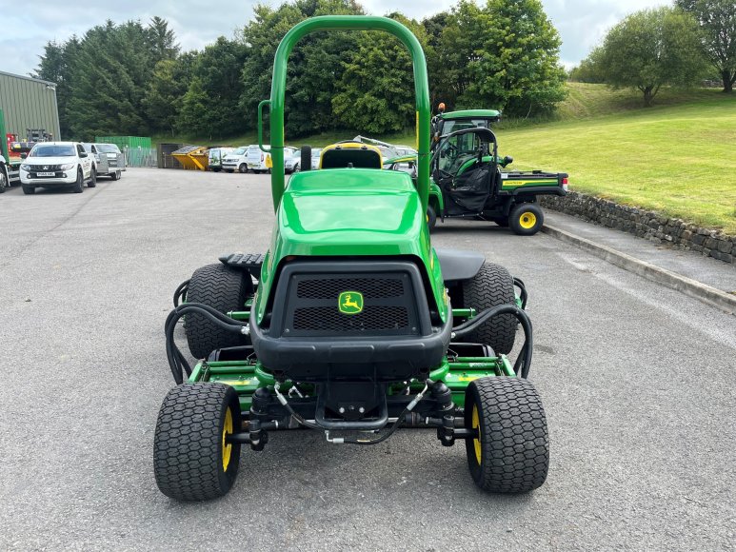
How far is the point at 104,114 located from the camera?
7594 cm

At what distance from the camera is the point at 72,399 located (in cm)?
453

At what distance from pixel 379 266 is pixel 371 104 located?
47.8 m

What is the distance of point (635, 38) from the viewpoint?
5412cm

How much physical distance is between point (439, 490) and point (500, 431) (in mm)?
518

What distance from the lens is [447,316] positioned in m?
3.35

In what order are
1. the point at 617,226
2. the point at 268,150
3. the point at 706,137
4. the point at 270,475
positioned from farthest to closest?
the point at 706,137 > the point at 617,226 > the point at 268,150 > the point at 270,475

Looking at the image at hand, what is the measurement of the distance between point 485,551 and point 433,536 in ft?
0.82

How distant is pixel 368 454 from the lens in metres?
3.73

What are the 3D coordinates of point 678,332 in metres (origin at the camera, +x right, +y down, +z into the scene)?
(3.06, 0.56, 6.18)

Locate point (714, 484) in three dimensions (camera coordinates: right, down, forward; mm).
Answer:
(1876, 1131, 3395)

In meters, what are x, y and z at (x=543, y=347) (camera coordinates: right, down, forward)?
(1.58, 0.65, 5.67)

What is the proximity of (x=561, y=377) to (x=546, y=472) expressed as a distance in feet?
6.36

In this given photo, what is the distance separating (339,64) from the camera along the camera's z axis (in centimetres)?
5253

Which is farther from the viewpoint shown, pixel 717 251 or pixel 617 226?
pixel 617 226

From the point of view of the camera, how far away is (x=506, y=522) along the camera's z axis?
306 centimetres

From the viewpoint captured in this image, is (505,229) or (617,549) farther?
(505,229)

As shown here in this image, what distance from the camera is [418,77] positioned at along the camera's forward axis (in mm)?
3795

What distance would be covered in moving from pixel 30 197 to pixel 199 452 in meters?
19.6

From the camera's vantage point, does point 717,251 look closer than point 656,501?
No

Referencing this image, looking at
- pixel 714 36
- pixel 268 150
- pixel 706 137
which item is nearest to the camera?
pixel 268 150

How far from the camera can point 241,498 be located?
3.27 meters

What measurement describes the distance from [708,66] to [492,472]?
60102mm
